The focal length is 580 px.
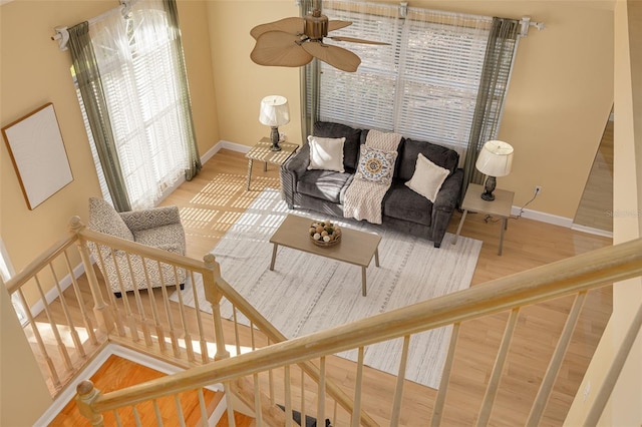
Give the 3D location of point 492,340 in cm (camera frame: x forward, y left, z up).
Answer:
(538, -158, -117)

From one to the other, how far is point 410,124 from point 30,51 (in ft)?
13.5

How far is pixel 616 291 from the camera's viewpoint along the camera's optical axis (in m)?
2.00

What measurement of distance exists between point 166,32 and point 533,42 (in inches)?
156

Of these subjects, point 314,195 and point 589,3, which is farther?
point 314,195

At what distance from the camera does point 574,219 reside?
22.3 feet

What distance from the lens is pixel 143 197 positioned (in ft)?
21.9

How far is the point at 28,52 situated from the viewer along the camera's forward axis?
4828mm

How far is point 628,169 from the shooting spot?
238 centimetres

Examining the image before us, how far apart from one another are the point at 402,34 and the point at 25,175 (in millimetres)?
4107

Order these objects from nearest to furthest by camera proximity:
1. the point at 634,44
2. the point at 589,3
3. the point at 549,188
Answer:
the point at 634,44, the point at 589,3, the point at 549,188

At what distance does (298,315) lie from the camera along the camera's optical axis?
222 inches

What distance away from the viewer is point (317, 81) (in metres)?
7.12

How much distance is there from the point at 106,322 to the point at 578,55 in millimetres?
5101

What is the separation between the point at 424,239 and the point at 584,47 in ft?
8.46

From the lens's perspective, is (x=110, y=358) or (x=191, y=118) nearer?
(x=110, y=358)

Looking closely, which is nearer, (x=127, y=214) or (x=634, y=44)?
(x=634, y=44)

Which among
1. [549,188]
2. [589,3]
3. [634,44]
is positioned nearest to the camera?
[634,44]

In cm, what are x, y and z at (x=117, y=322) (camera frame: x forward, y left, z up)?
(405, 142, -76)

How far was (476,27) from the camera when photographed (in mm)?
6094

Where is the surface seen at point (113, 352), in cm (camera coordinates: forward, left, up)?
(409, 146, -98)

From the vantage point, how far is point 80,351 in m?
3.89

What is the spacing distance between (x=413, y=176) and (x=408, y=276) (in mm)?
1203
